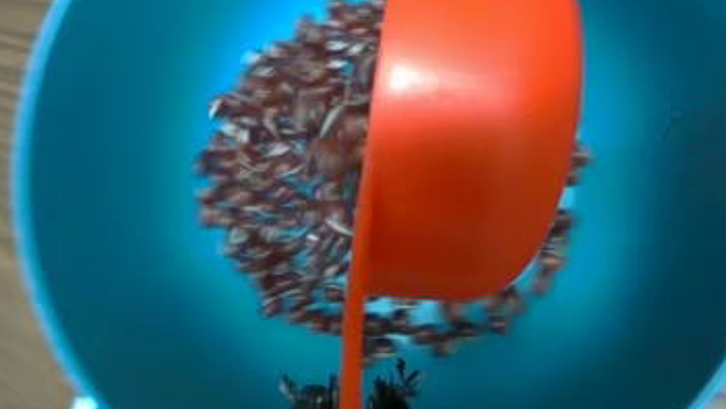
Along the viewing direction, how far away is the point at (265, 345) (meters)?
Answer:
0.195m
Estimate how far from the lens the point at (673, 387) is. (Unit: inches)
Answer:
5.2in
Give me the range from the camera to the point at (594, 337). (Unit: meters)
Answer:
0.175m
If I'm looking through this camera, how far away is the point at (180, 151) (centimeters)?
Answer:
20.2cm
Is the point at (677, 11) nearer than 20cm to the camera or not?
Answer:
yep
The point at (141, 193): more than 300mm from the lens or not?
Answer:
nope
